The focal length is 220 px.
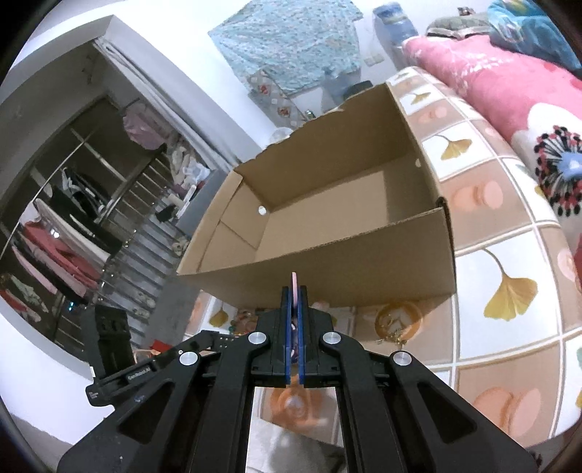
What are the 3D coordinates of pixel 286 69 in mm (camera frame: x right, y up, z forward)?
(-99, 1559, 1605)

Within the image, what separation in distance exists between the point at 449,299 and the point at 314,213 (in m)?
0.223

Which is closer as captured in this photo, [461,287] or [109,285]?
[461,287]

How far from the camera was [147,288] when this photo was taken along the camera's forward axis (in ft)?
6.826

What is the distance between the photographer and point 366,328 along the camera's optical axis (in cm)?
17.9

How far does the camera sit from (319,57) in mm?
1466

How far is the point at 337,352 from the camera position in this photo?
0.233 feet

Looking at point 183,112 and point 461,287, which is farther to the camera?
point 183,112

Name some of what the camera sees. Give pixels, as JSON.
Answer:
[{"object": "wardrobe", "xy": [73, 218]}, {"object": "thin pink strap", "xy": [293, 287]}]

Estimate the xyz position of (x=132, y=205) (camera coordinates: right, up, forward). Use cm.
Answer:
(-191.1, 40.9, 206.1)

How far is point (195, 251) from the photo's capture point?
29.9 centimetres

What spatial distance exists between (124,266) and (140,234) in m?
0.412

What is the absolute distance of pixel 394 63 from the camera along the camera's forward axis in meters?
1.344

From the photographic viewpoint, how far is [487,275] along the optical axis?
127 mm

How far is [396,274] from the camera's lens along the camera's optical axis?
0.136 meters

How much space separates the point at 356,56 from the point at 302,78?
54.3 centimetres

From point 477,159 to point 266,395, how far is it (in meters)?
0.349
